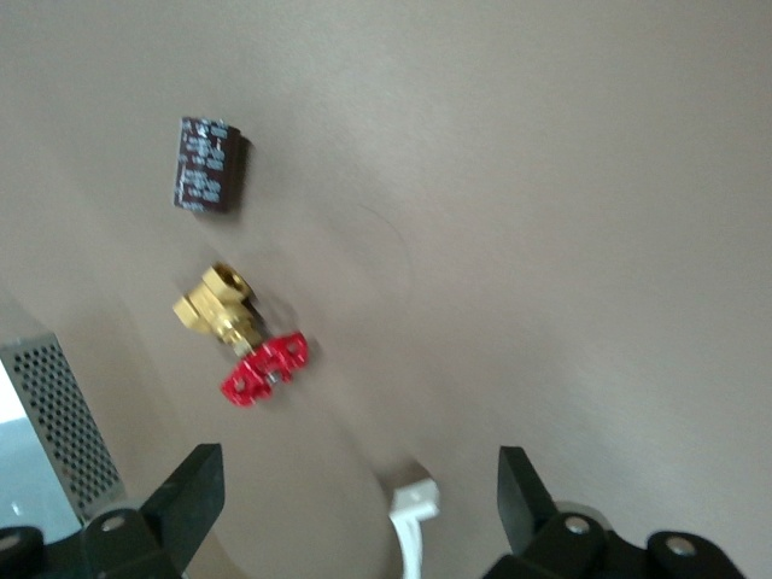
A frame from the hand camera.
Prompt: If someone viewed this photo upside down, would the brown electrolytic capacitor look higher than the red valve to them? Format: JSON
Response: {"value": "no"}

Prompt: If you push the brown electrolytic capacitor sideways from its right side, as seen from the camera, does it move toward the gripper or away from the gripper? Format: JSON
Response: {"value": "away from the gripper"}

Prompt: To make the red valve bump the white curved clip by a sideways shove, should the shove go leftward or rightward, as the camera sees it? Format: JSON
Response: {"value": "rightward"}

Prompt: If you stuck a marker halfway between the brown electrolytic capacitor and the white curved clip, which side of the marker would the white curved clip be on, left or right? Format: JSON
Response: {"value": "right"}

